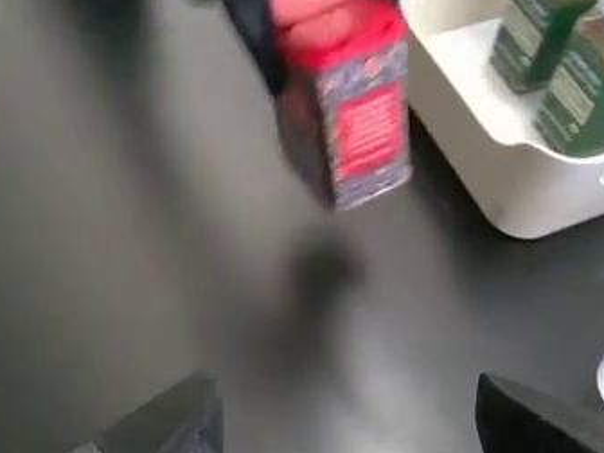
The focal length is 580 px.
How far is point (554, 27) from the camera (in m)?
0.352
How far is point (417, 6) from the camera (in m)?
0.399
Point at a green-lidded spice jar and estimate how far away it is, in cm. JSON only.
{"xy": [603, 85], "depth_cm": 32.0}
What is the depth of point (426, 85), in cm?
36.4
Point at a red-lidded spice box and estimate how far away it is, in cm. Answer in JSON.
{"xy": [342, 110], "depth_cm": 23.8}
